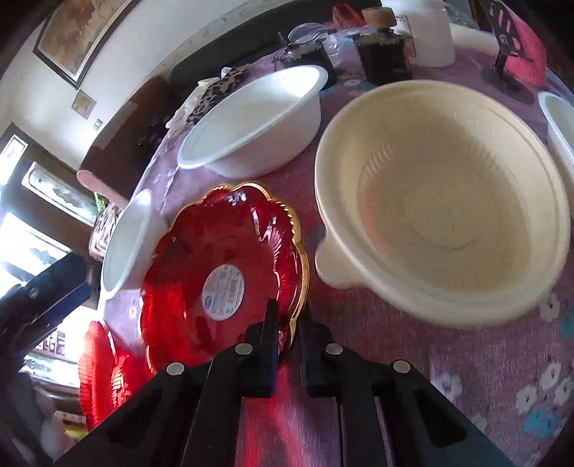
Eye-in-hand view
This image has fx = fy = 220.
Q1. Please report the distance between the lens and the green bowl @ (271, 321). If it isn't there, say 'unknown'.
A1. unknown

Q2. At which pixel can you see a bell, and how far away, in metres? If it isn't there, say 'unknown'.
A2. unknown

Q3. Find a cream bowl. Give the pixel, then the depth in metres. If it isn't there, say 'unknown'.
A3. (441, 205), 0.110 metres

